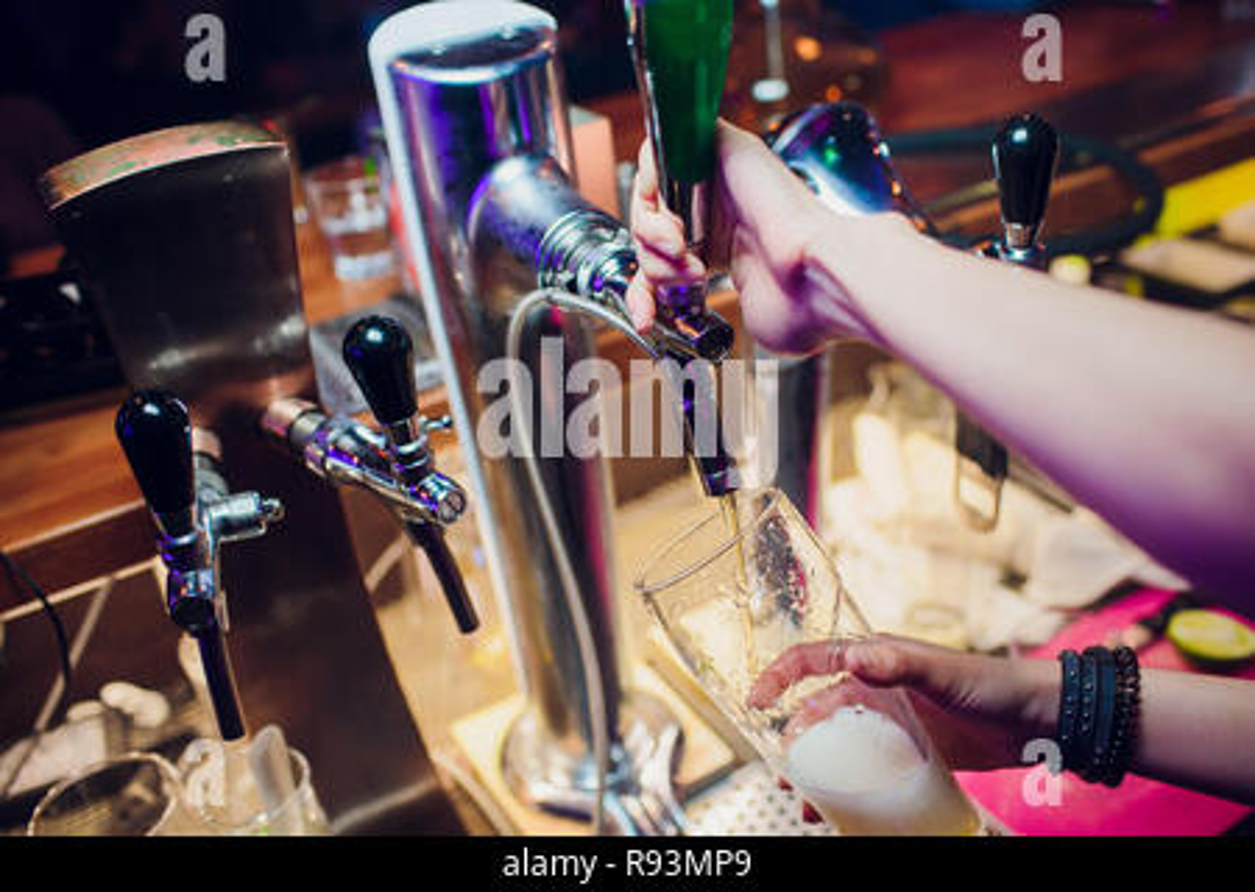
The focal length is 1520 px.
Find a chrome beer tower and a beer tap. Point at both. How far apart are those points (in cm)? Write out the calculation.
Chrome beer tower: at (227, 366), depth: about 82.3 cm
Beer tap: at (1019, 249), depth: about 77.8 cm
Gap across the image: about 42.3 cm
Depth gap = 82.3 - 77.8 = 4.5 cm
Total distance = sqrt(gap across the image^2 + depth gap^2) = sqrt(42.3^2 + 4.5^2) = 42.5 cm
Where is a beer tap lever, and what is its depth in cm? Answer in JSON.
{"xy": [383, 450], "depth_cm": 76.1}
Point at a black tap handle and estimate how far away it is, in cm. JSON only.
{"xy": [157, 450], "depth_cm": 67.5}
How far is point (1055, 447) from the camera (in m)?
0.611
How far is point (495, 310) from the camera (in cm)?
82.7
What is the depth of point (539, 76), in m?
0.785
